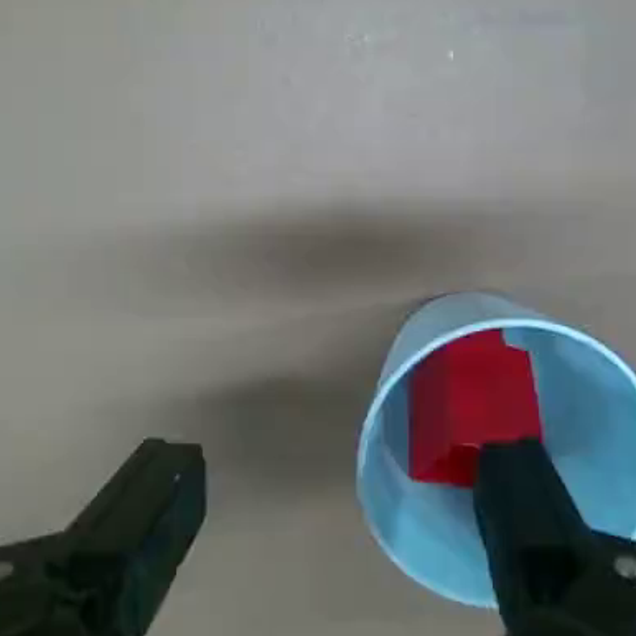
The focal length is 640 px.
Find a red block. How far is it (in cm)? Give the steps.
Pixel: (473, 397)
Endpoints: (409, 409), (537, 409)
Apparent span = 537 - 409 = 128 px
Actual span: about 4.1 cm
Depth = focal length * actual span / apparent span = 640 * 4.1 / 128 = 20.5 cm
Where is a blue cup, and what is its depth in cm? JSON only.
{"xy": [602, 430], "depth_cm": 17.9}
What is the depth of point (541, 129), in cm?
22.8
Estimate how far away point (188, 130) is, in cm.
22.6
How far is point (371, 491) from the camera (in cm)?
16.4
